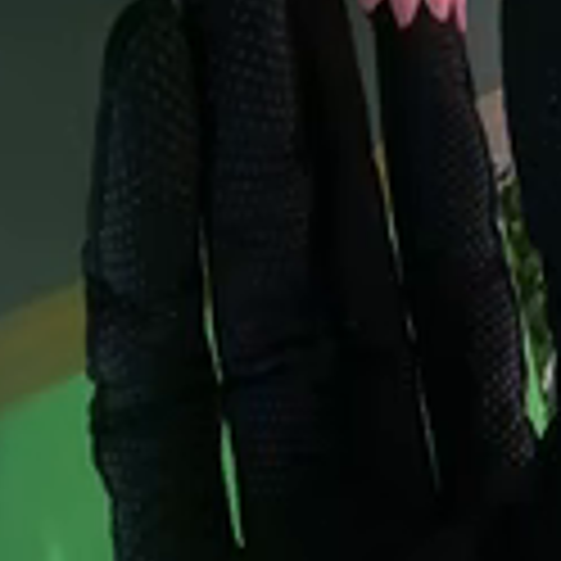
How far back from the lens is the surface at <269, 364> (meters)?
approximately 0.093 meters

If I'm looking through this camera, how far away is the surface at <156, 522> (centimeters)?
approximately 9.1 centimeters

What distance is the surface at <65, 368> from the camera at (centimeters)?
approximately 39.8 centimeters

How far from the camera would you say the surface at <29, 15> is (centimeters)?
approximately 16.8 centimeters

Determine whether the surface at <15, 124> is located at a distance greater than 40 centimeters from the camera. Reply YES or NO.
NO

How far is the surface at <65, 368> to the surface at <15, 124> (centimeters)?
approximately 21.8 centimeters

